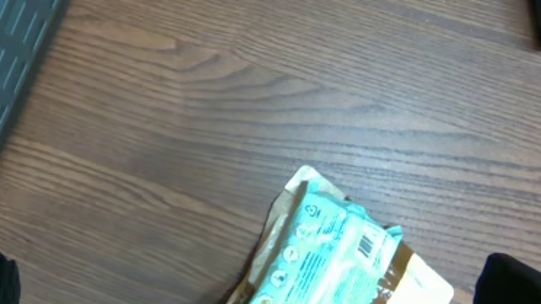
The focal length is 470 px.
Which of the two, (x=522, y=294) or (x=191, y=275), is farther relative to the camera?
(x=191, y=275)

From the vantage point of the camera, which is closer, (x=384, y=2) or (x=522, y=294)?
(x=522, y=294)

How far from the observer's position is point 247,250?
0.395 m

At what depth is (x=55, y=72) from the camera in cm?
39.9

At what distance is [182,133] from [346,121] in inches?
5.49

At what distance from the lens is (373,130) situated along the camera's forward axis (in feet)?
1.325

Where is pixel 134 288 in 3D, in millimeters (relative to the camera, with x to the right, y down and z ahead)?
(-112, 111, 391)

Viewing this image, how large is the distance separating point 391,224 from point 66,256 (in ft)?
0.887

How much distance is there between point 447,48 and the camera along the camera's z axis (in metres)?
0.410

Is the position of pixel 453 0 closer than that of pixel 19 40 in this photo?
No

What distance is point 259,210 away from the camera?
0.397m

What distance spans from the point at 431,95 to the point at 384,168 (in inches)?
2.92

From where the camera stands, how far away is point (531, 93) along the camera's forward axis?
0.410 meters

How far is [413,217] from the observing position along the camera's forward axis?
0.400 metres

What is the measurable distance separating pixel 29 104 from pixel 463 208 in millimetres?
377

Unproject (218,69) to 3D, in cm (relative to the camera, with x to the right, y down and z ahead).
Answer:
(-4.5, -7.2, 40.4)

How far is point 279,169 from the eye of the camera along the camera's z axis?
0.400 metres

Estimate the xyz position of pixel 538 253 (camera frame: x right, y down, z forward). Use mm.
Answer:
(214, 81, 401)

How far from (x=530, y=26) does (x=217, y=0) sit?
0.272 m

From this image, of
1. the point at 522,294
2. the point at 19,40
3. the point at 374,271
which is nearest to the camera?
the point at 522,294

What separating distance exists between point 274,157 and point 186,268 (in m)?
0.116

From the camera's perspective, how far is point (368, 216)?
1.240ft

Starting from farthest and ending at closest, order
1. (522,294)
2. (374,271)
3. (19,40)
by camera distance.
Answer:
(374,271), (19,40), (522,294)
